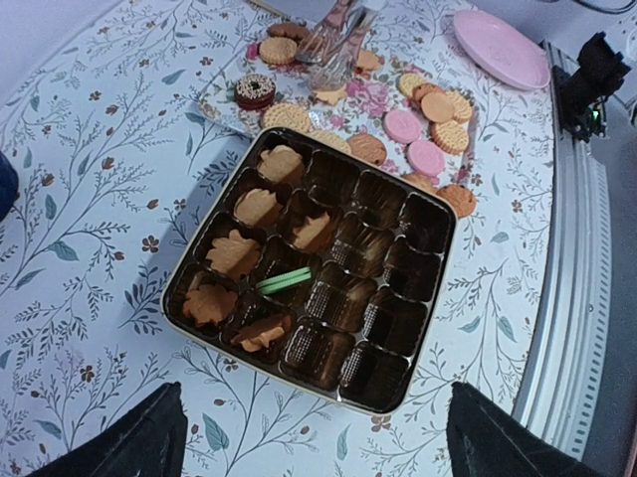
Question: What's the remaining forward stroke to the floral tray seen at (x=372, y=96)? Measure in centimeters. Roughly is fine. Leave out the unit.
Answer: 34

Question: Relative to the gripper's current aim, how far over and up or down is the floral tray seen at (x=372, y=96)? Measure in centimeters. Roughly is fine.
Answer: 6 right; 7 up

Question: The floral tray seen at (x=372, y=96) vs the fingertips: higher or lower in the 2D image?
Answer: higher

